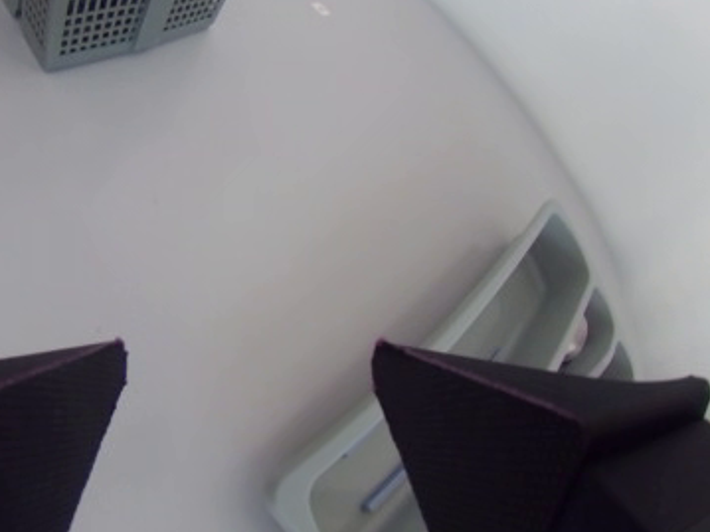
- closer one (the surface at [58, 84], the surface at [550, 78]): the surface at [58, 84]
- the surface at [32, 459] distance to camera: 54 millimeters
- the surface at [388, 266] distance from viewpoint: 314 millimeters
